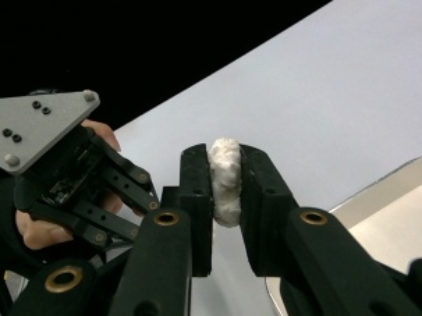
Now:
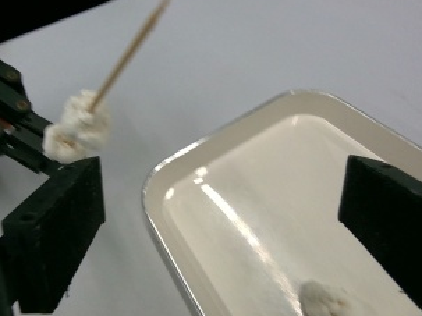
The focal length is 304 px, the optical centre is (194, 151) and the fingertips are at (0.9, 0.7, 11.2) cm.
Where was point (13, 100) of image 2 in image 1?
[146, 202]
